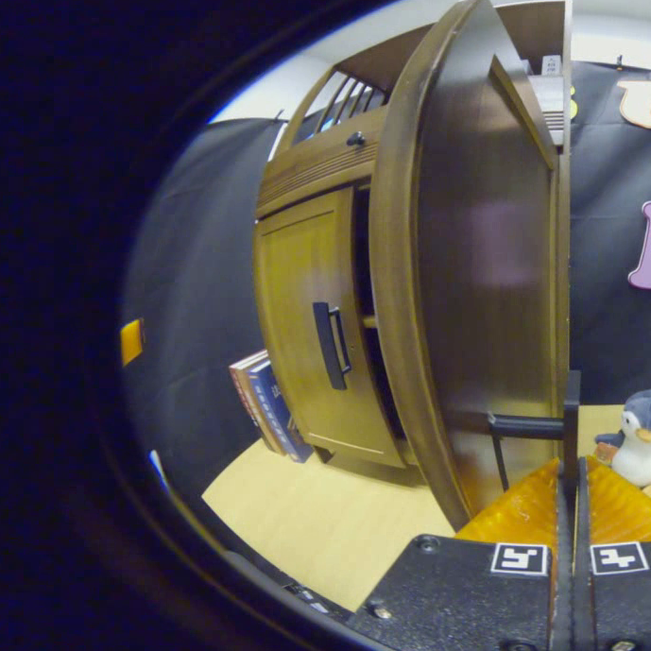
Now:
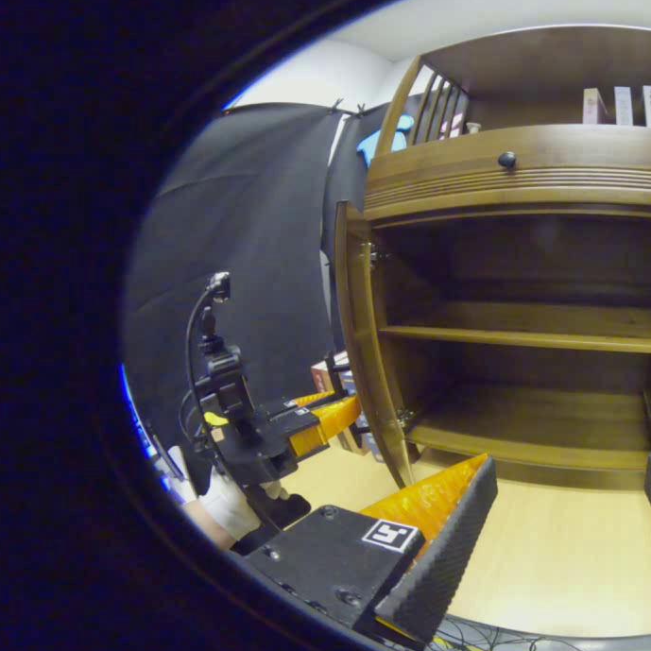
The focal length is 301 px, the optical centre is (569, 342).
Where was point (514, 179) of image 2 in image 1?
[360, 156]
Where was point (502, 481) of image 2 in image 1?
[399, 485]
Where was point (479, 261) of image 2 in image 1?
hidden
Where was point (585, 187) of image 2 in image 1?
hidden
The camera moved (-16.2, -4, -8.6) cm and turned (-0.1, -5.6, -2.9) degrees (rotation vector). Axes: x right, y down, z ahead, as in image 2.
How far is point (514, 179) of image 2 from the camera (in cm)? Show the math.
In image 1: (360, 156)
Lens distortion: too large to triangulate
Depth by eye ≈ 36.2 cm
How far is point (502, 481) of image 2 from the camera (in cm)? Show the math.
In image 1: (399, 485)
Lens distortion: too large to triangulate
Depth by eye ≈ 58.9 cm
